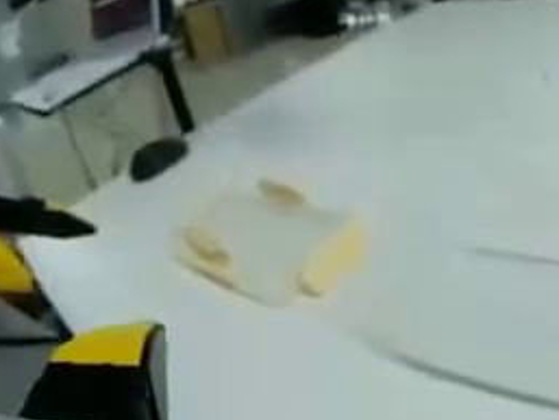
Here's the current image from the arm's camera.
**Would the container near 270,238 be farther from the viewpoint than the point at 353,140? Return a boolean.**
False

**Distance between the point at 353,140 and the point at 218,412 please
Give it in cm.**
Straight line: 37.4 cm.

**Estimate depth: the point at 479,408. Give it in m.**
Close to 0.220 m.

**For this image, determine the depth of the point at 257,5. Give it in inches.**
Approximately 192.0 in.

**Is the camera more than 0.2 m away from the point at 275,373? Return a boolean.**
True

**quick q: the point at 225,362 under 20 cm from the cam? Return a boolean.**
False

